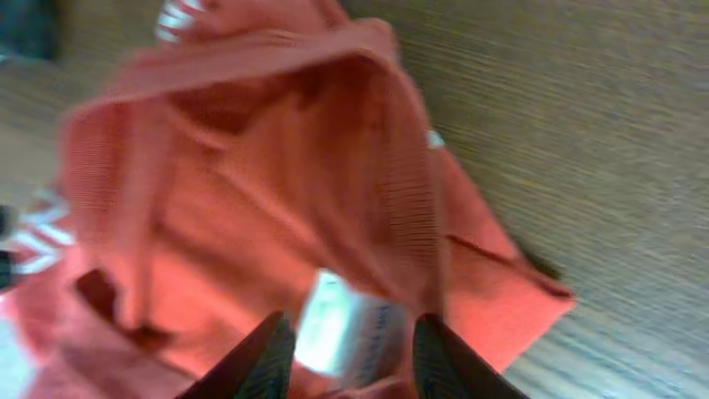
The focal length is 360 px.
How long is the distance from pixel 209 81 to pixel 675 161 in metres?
0.159

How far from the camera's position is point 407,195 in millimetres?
107

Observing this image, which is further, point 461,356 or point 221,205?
point 221,205

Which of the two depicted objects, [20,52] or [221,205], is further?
[20,52]

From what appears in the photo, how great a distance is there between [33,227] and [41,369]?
7.1cm

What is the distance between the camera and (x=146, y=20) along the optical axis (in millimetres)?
206

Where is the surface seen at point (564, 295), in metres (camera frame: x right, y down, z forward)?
(0.078, 0.036, 0.131)

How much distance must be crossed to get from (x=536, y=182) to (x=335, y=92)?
0.278ft

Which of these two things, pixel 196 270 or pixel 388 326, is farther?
pixel 196 270

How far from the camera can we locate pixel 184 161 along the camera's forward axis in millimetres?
134

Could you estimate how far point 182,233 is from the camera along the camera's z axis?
0.138m

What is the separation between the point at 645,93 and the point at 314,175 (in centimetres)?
12.1

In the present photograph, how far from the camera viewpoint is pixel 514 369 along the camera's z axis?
0.140 m

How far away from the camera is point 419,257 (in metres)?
0.107

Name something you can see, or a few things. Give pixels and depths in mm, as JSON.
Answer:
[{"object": "label", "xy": [331, 321], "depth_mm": 123}, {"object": "T-shirt", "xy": [245, 200], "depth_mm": 130}]

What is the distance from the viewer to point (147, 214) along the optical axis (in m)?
0.136

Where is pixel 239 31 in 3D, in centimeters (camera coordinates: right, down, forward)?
(-3.8, -5.7, 12.3)

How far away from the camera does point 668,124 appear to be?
125 mm
